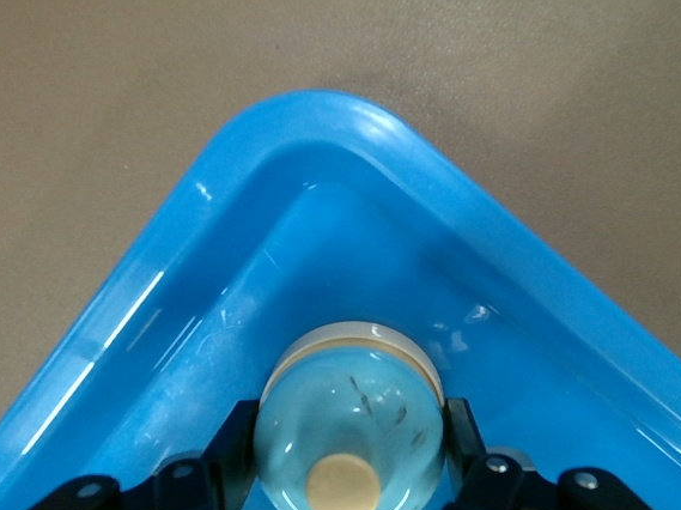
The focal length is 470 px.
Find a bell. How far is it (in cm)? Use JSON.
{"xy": [351, 410], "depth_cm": 12.4}
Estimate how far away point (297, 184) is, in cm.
14.3
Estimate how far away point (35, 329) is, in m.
0.16
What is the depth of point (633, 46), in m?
0.14
